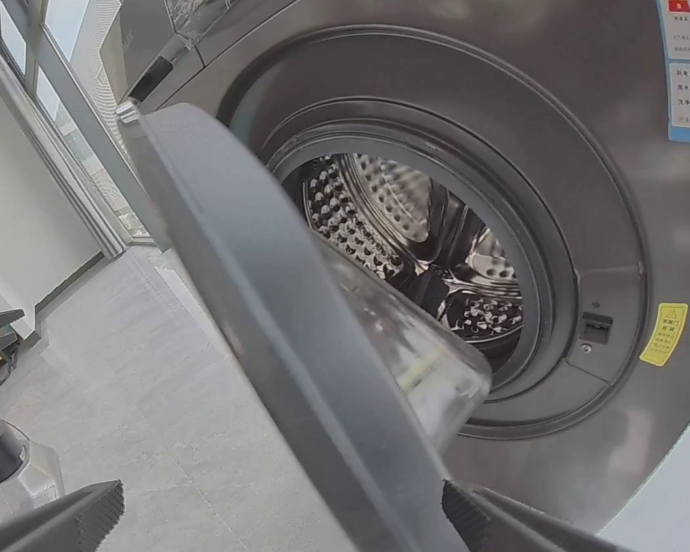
[INFO] which farther the spot at pixel (x=560, y=504) vs the spot at pixel (x=50, y=228): The spot at pixel (x=50, y=228)
[INFO] the spot at pixel (x=58, y=92) camera distance: 1784mm
[INFO] the spot at pixel (x=143, y=541)-the spot at pixel (x=64, y=155) closer to camera: The spot at pixel (x=143, y=541)
